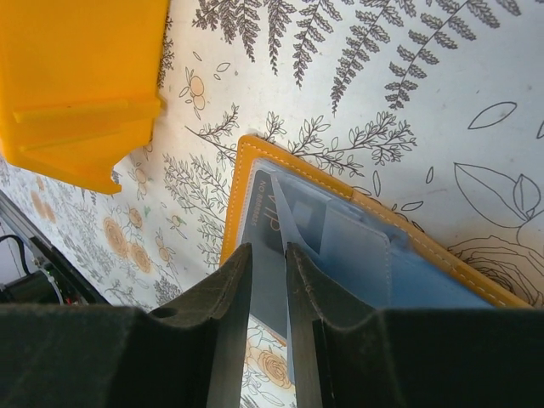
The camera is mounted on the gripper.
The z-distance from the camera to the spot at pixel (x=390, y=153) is 11.6 cm.
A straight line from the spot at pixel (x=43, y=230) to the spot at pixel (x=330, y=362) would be 52.8 cm long.
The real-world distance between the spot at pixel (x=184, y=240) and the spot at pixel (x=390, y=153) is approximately 15.5 cm.
